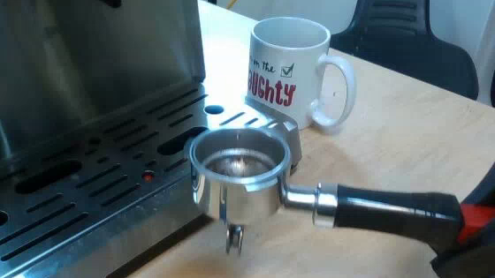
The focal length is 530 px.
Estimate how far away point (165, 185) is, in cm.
41.7
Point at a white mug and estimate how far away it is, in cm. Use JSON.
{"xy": [289, 58], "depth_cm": 52.6}
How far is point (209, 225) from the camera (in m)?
0.466
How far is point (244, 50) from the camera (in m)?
0.738
